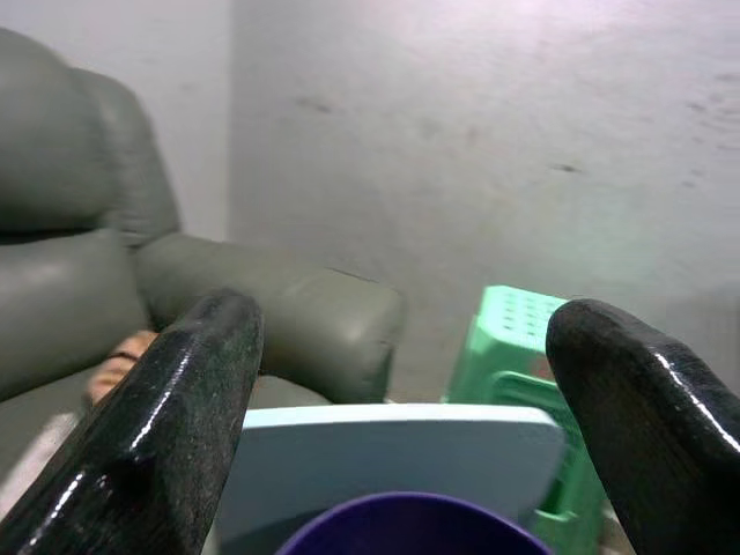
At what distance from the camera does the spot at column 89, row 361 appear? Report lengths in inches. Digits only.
32.6
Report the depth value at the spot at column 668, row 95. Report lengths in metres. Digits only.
0.844
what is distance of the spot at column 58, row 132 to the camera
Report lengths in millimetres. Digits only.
814
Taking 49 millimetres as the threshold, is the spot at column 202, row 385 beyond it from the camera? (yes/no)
yes
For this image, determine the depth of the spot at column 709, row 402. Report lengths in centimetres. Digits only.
6.2
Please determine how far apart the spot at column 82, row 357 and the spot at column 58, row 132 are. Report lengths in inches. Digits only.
15.8
